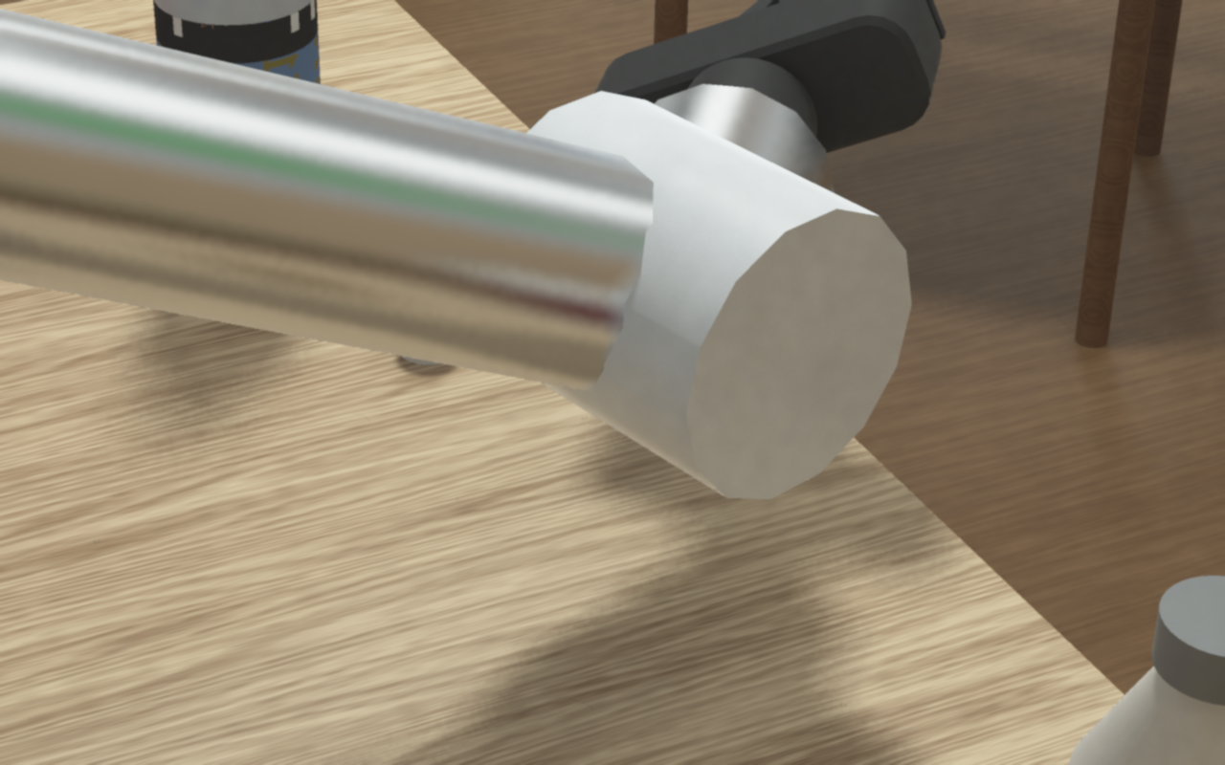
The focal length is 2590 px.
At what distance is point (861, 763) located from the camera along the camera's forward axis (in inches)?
30.27

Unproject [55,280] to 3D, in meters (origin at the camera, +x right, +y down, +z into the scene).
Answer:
(-0.144, -0.026, 0.670)

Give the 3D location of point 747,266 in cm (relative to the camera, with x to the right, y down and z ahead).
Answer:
(3.7, -3.2, 70.2)

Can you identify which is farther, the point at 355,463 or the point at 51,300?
the point at 51,300

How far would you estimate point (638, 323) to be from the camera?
0.717 metres

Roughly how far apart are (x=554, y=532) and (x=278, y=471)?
0.102 meters

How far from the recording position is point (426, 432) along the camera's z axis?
91.8 cm

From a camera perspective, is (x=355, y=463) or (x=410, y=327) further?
(x=355, y=463)

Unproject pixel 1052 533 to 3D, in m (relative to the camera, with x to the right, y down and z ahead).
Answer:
(0.333, 0.114, 1.962)

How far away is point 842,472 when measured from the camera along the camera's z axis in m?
0.901

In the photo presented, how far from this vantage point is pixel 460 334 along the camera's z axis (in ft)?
2.328

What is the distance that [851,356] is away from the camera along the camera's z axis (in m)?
0.751

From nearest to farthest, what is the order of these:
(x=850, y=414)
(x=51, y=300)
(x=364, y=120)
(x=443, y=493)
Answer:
1. (x=364, y=120)
2. (x=850, y=414)
3. (x=443, y=493)
4. (x=51, y=300)

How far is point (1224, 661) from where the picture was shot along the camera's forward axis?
1.814 ft

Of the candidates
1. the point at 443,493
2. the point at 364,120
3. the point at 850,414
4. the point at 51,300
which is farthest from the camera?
the point at 51,300

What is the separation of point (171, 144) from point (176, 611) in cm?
21.5

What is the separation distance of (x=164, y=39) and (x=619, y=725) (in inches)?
12.99

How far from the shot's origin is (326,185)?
0.679 metres

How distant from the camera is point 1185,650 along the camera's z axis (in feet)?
1.828

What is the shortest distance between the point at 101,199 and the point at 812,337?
205mm

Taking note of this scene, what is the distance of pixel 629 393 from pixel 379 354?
0.828 feet

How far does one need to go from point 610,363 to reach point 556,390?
54 mm
